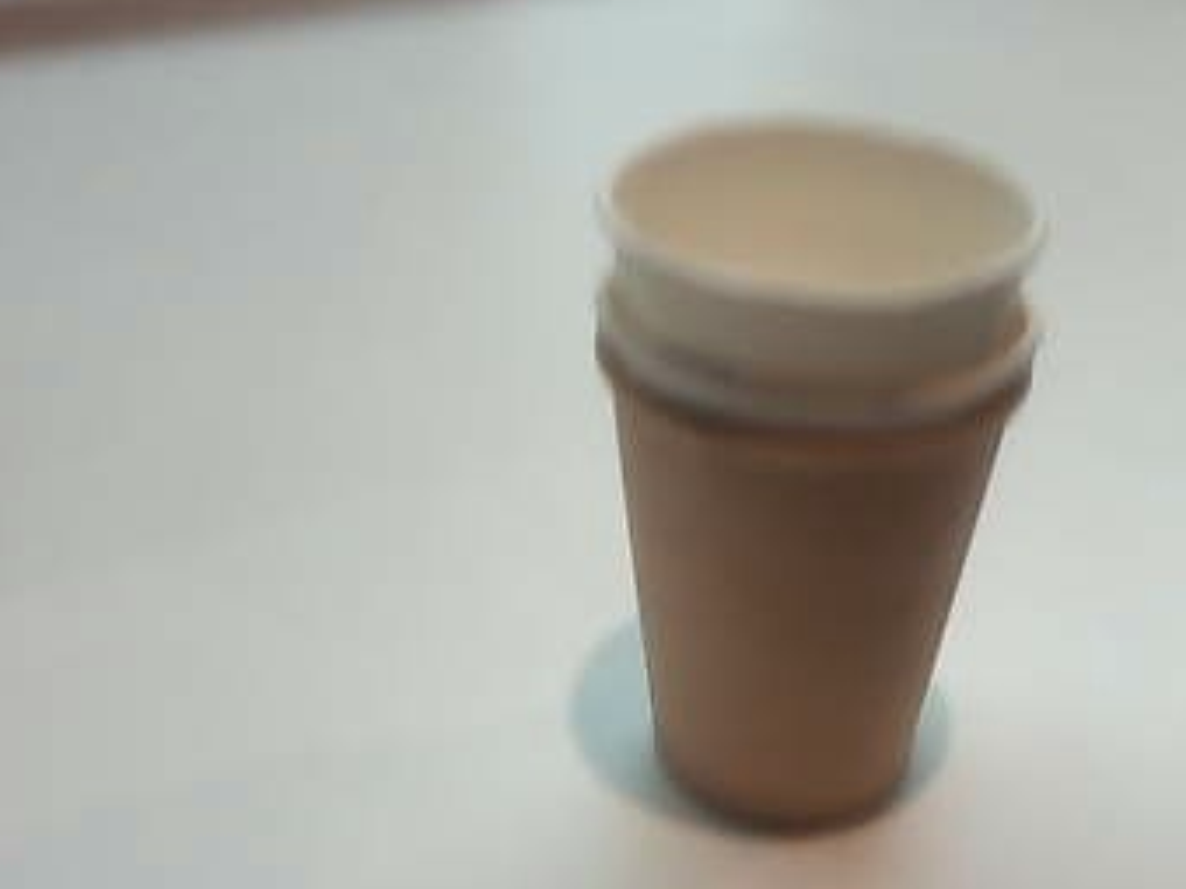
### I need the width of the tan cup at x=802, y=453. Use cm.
6.2

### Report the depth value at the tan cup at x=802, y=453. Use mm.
247

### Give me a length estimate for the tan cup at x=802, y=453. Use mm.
131

